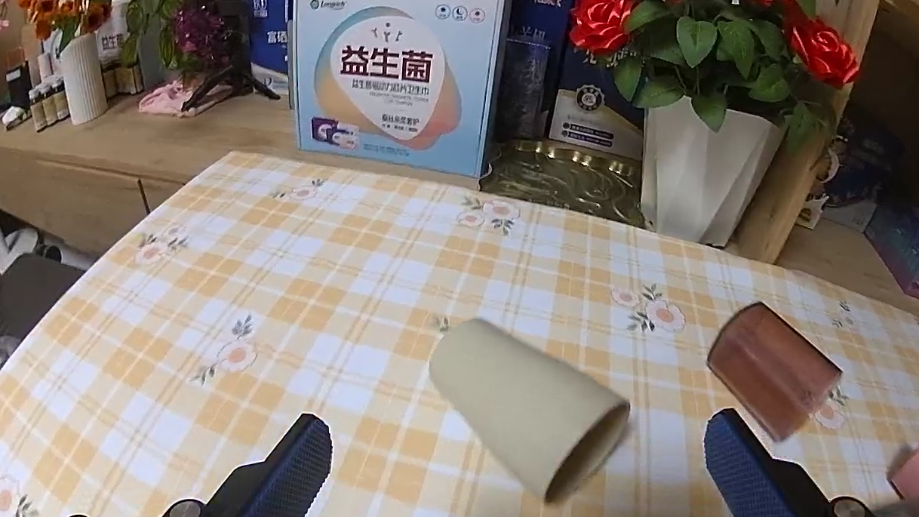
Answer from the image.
Input: To decrease the gap between the brown translucent cup at column 772, row 369 and the beige cup at column 527, row 407 by moving only the brown translucent cup at column 772, row 369, do I sweep it right or left in the image?
Output: left
Input: Which side of the brown translucent cup at column 772, row 369 would I tap, right or left as seen in the image, to move it closer to the beige cup at column 527, row 407?
Output: right
